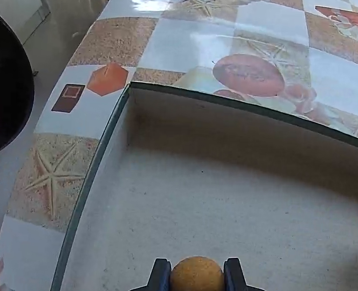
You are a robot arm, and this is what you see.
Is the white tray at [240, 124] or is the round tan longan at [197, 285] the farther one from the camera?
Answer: The white tray
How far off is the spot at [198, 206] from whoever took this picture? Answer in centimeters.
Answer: 14.9cm
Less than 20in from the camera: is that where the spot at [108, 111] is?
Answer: Yep
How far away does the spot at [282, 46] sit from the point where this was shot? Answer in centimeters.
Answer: 21.2cm
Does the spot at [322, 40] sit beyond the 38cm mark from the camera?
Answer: Nope
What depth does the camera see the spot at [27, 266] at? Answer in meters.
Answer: 0.139m
